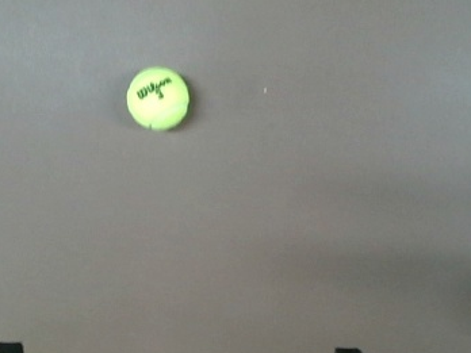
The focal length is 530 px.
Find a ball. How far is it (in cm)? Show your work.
Position in the image: (159, 98)
Opposite edges: (158, 68), (158, 130)
Size in the image = 130 − 68 = 62 px
Actual size ≈ 6.7 cm
Distance from the camera = focal length × actual size / size in the image = 530 × 6.7 / 62 = 57.3 cm
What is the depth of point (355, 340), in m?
0.654
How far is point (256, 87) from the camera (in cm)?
61.8
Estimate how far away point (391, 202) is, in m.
0.629
